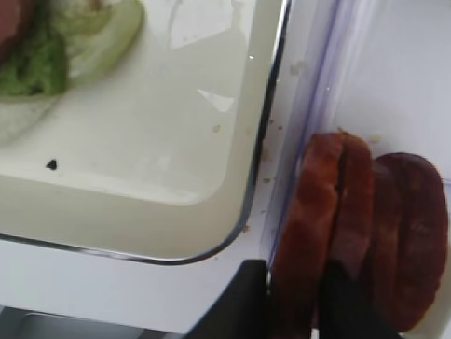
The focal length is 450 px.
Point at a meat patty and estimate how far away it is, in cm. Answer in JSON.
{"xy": [301, 257], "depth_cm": 10.7}
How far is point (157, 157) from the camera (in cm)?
17.3
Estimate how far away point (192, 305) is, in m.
0.208
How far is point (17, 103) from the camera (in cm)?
14.6
